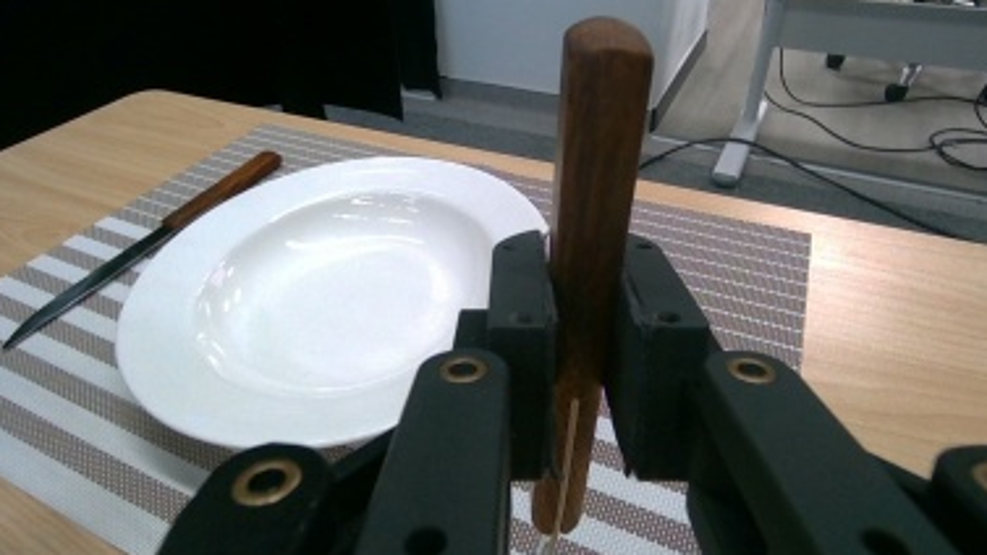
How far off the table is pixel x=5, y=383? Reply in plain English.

Measured up from the table, pixel x=5, y=383 is at 0.0 centimeters.

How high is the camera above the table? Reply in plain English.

The lens's height over the table is 22.0 centimeters.

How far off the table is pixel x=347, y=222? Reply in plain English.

Relative to the table, the height of pixel x=347, y=222 is 1.7 centimeters.

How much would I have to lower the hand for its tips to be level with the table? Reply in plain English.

The fingertips are 14.4 centimeters off the table.

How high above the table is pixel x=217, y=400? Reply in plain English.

Relative to the table, the height of pixel x=217, y=400 is 3.1 centimeters.

